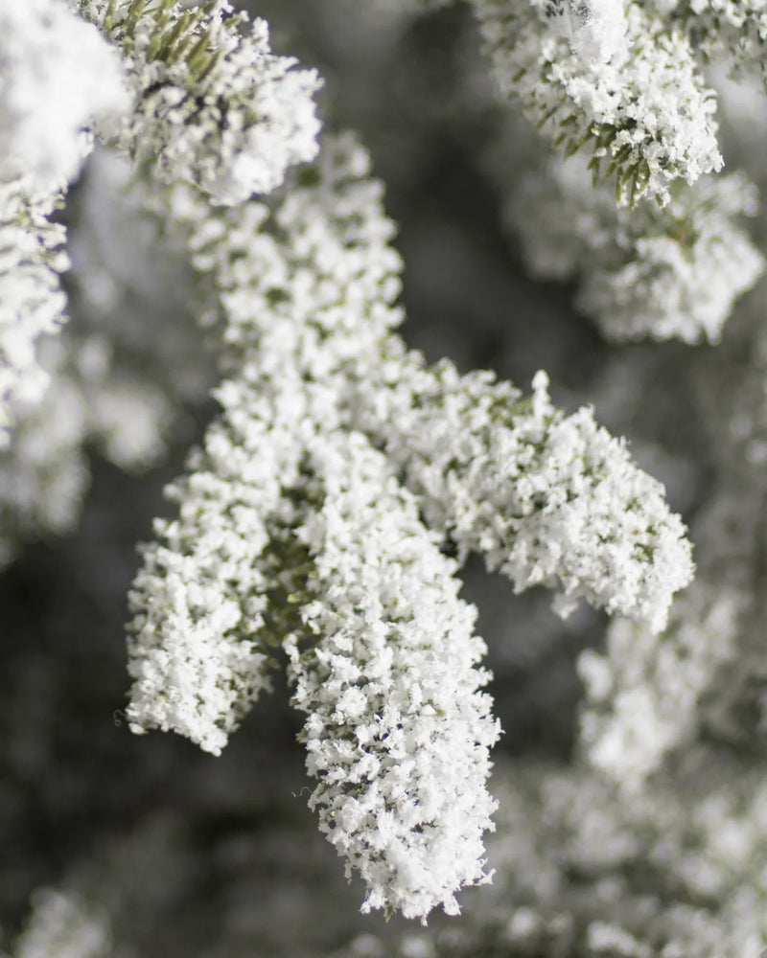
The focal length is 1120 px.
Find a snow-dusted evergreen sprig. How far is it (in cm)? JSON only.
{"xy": [364, 532], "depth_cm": 23.8}
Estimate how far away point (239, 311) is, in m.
0.26
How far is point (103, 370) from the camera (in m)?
0.29
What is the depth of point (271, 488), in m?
0.25
